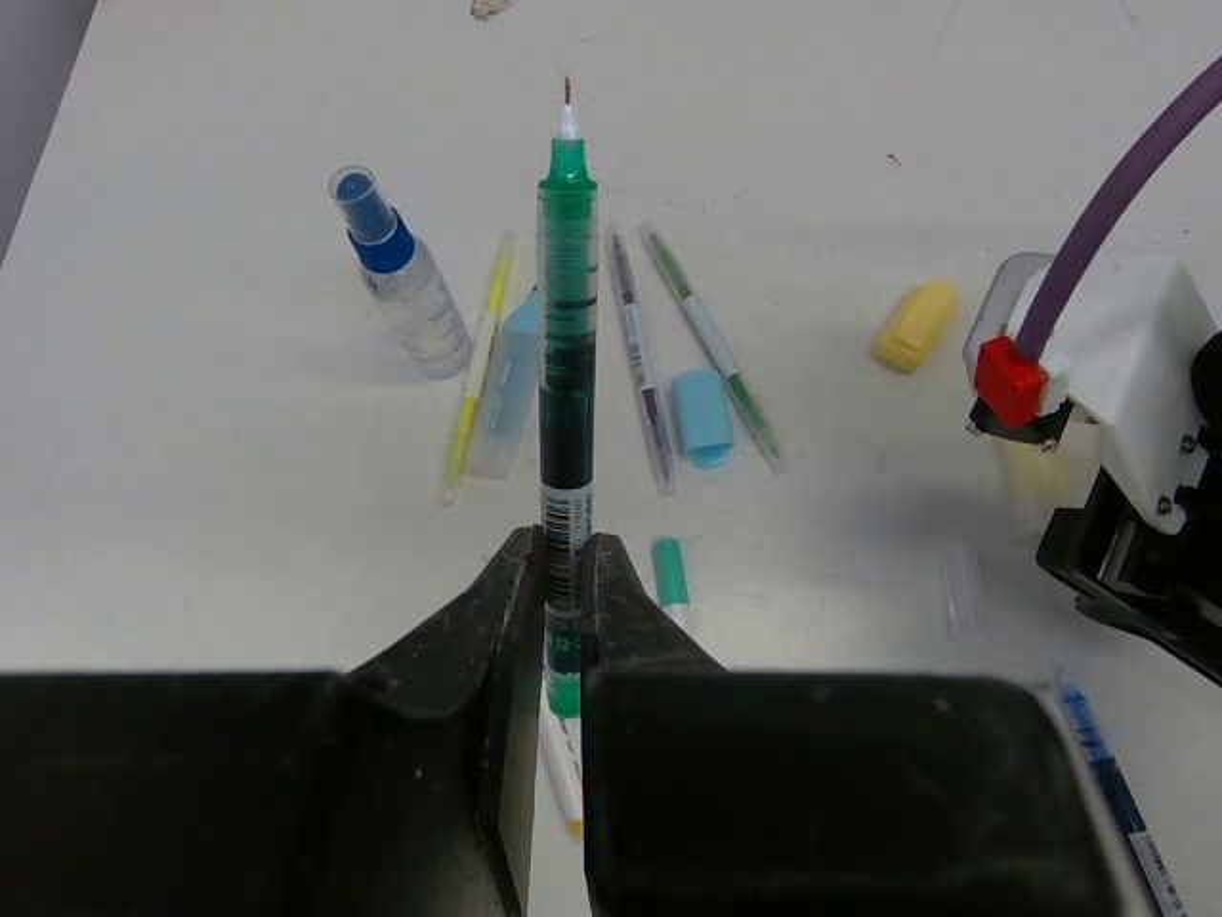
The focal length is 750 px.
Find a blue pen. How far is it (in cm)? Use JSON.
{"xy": [1075, 696], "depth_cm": 31.2}
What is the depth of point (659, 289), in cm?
39.2
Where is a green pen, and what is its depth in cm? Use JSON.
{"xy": [669, 266], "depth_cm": 39.4}
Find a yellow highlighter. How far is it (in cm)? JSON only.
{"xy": [913, 329], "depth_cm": 35.8}
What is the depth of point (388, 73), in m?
0.455
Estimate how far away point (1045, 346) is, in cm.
19.5
